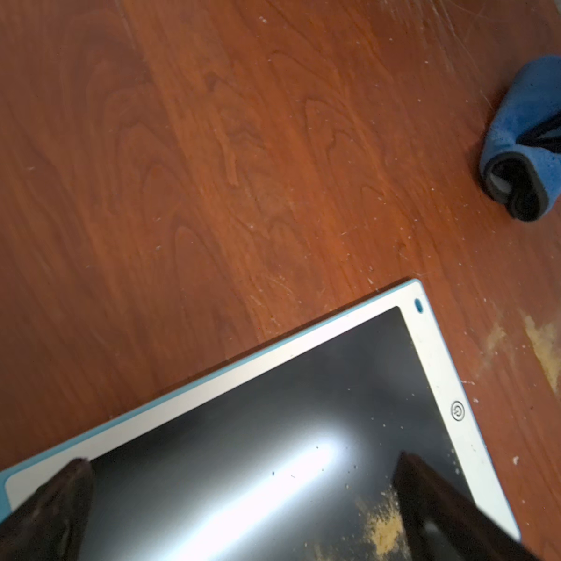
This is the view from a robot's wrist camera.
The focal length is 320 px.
Prompt: How do I get my jaws over to the crumpled blue cloth at column 528, row 122? Need all three directions. A rough figure will do.
Response: Looks like 254 millimetres right, 86 millimetres up and 255 millimetres forward.

